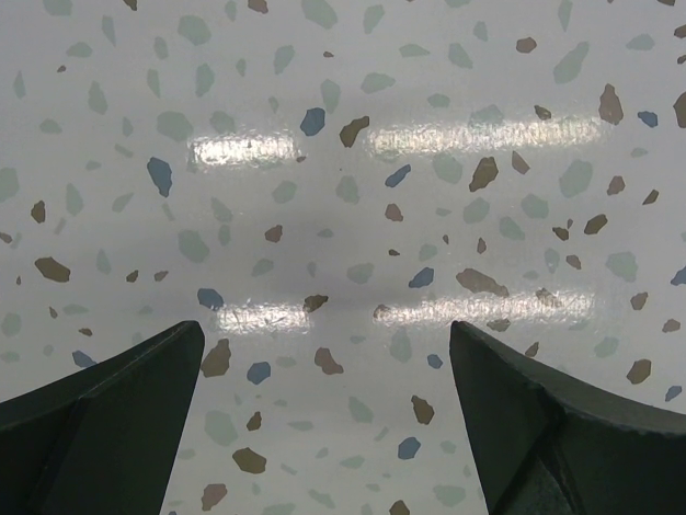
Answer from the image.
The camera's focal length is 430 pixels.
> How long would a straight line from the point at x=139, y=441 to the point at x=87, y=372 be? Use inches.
Straight line: 0.8 in.
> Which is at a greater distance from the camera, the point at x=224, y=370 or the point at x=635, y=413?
The point at x=224, y=370 is further away.
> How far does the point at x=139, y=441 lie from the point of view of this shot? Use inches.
About 4.0 in.
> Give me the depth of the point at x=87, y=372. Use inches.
3.8 in.
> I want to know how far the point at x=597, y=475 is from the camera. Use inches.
Roughly 2.5 in from the viewpoint.
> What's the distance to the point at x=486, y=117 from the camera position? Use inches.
Estimated at 8.8 in.
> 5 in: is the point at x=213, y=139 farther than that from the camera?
yes
